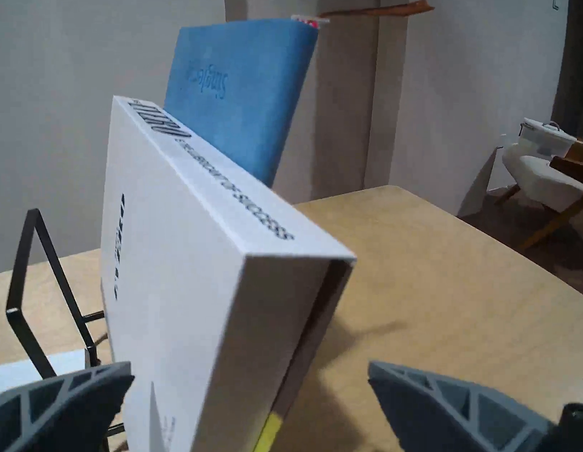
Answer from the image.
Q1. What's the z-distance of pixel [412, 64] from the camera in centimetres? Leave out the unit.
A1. 155.3

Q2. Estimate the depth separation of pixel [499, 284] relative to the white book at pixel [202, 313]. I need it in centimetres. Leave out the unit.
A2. 30.0

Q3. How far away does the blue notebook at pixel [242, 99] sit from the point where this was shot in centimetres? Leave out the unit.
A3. 14.5

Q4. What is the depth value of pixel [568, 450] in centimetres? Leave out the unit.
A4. 5.3

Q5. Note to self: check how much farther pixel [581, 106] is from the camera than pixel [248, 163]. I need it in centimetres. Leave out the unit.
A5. 257.9

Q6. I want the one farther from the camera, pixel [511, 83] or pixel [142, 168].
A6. pixel [511, 83]

